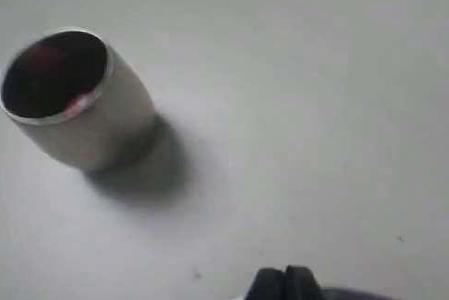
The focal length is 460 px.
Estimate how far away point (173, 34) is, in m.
0.363
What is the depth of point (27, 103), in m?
0.272
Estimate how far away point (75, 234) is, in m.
0.299
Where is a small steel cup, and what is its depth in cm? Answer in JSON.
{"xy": [68, 89], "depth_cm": 30.0}
